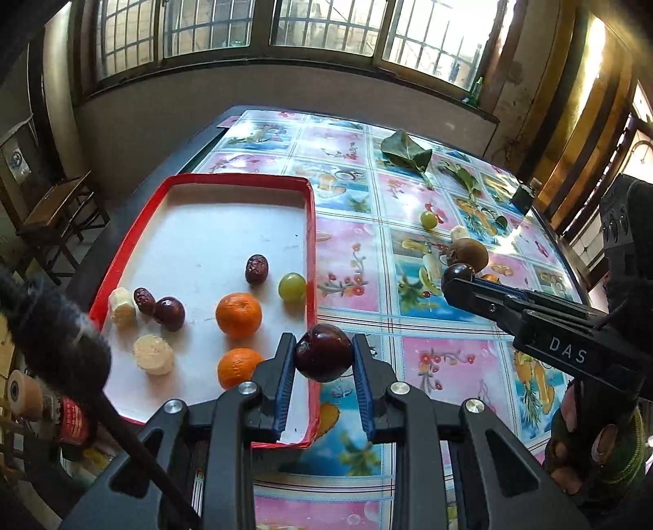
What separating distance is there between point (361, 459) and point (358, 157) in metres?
0.457

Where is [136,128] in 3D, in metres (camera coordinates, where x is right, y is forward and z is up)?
(-1.148, 1.012, 0.902)

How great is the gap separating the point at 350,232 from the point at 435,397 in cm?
20.4

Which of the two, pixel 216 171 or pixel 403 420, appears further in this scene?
pixel 216 171

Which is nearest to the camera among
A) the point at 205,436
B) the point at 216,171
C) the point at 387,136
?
the point at 205,436

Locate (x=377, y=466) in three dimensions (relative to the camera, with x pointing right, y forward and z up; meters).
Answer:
(0.040, 0.147, -0.144)

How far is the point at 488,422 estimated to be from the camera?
55 mm

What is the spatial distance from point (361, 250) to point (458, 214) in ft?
0.706

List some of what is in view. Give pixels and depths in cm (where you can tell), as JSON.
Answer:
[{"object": "chair", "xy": [56, 212]}, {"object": "red tray", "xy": [122, 261], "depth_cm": 19.9}, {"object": "dark red plum", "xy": [323, 352], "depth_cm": 10.5}, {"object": "green grape", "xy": [292, 287], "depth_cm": 21.3}]

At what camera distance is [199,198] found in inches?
11.49

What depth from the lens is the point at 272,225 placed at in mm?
281

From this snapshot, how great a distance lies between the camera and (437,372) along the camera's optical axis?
0.666ft

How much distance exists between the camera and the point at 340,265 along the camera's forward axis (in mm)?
264

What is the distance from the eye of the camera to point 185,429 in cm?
5.9

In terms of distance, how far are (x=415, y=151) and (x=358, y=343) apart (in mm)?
505

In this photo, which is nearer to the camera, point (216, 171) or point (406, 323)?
point (406, 323)

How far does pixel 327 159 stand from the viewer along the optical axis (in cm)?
40.9

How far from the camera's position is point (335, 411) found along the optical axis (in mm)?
173
